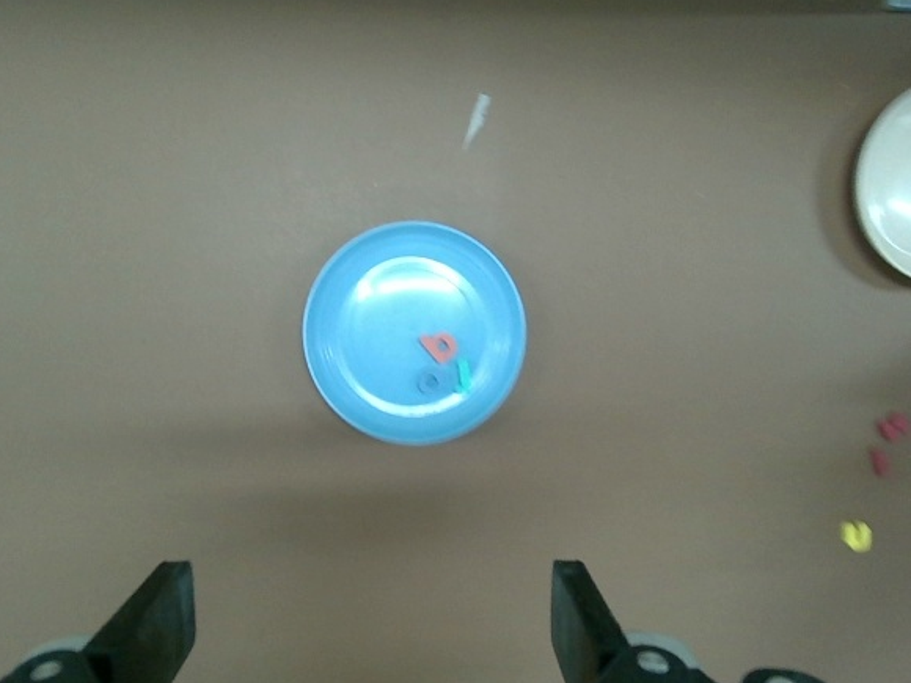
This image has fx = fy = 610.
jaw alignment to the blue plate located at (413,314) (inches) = right by 0 / up by 2
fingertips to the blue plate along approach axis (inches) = 16
